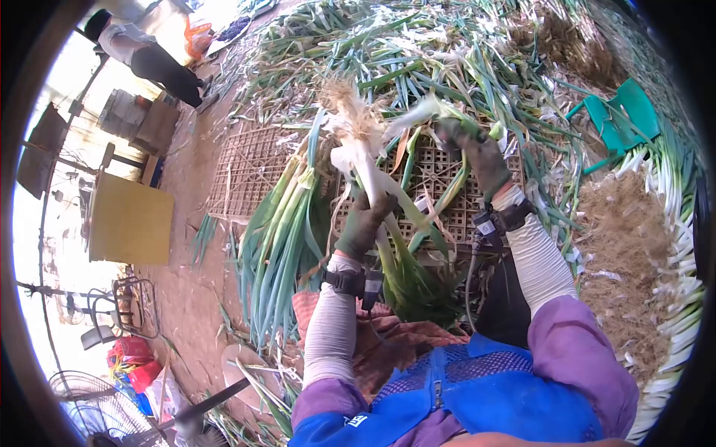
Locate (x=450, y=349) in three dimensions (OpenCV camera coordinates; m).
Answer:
(0.166, 0.228, 0.369)

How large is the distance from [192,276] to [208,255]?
0.22 meters

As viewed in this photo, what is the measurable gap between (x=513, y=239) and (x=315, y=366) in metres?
0.37

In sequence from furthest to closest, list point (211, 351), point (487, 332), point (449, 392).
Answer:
point (211, 351)
point (487, 332)
point (449, 392)

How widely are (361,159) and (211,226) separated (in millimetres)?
1173

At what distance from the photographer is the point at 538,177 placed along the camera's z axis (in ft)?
2.29

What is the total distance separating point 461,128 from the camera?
0.29 meters

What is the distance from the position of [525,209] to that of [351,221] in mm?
289

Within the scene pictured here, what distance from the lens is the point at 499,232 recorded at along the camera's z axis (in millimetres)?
335

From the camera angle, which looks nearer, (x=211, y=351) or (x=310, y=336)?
(x=310, y=336)

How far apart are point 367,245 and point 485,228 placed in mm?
204

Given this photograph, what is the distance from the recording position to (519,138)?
28.17 inches

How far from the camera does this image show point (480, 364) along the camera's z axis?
246 millimetres

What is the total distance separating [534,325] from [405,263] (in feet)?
1.06

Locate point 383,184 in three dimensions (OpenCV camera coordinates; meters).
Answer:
(0.037, -0.079, 0.402)

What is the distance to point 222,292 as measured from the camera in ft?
3.52

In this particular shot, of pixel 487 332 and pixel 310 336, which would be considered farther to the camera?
pixel 487 332

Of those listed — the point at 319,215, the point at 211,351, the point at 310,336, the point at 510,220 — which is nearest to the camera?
the point at 510,220

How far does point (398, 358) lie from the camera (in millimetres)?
433

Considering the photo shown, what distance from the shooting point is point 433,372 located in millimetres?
258

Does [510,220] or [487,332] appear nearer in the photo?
[510,220]

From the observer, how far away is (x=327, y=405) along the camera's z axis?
21.4 cm

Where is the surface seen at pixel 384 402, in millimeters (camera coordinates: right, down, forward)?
(29, 226, 235)
